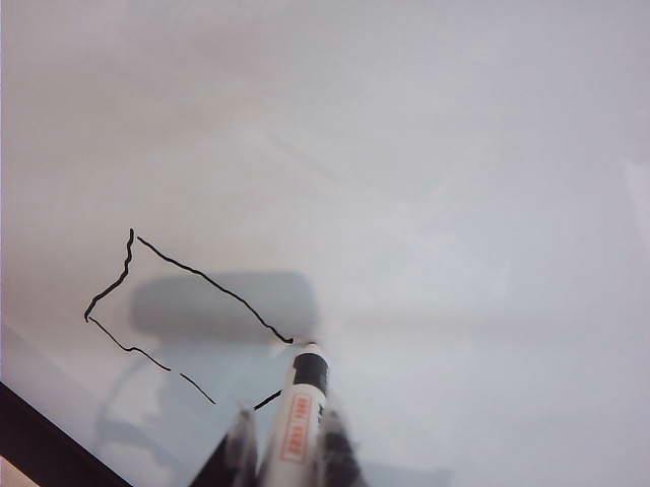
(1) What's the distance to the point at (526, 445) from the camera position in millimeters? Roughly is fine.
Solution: 174
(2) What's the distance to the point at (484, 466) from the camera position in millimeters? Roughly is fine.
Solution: 188
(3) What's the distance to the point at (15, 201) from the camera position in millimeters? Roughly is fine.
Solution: 238
